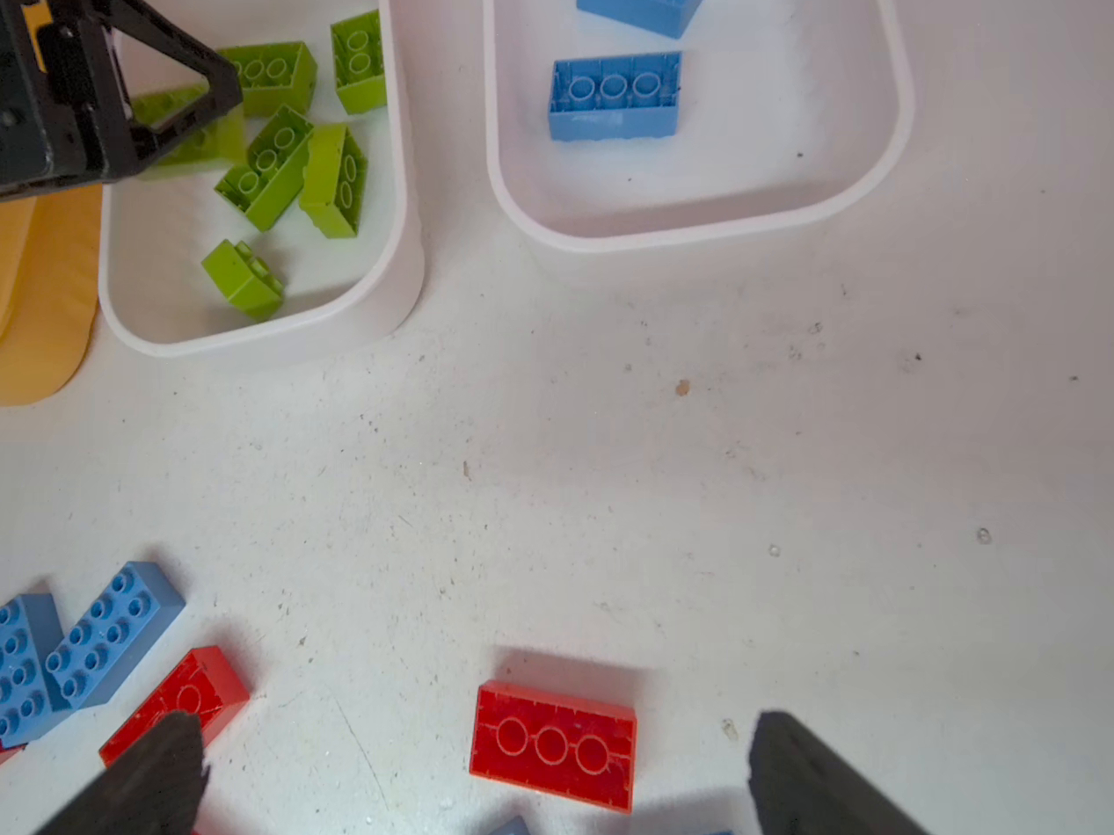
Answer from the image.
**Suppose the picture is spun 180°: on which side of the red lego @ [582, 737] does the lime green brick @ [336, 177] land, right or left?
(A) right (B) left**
A

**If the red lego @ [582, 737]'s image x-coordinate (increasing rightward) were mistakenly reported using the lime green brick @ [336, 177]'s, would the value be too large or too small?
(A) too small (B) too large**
A

